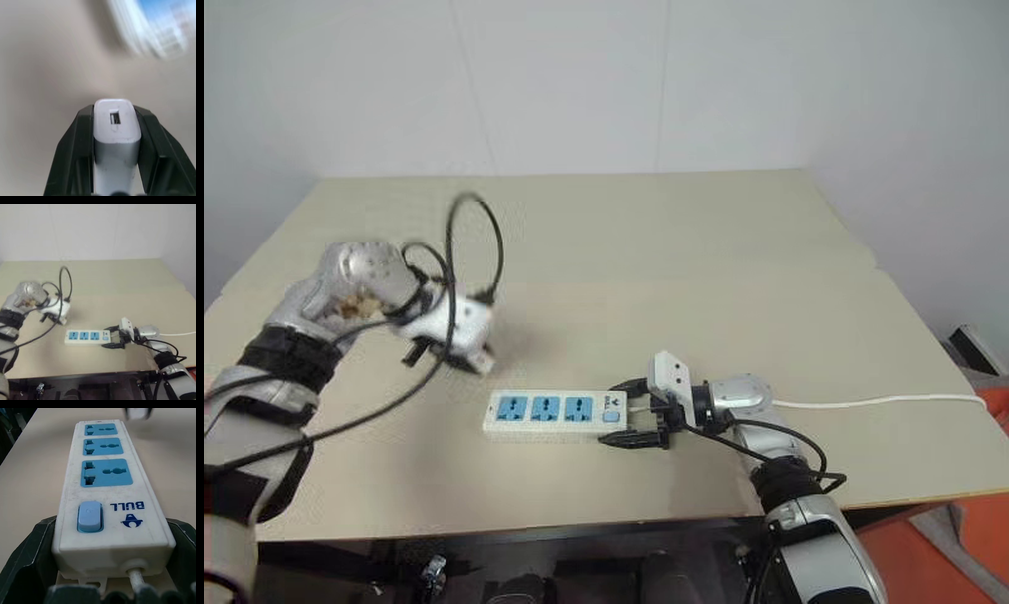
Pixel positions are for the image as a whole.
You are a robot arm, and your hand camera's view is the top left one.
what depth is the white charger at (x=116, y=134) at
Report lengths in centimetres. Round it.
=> 7 cm
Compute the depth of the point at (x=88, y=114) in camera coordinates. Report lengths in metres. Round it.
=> 0.08 m
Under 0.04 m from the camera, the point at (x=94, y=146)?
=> No
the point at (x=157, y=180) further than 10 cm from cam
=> No
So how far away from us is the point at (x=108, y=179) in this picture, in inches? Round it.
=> 3 in
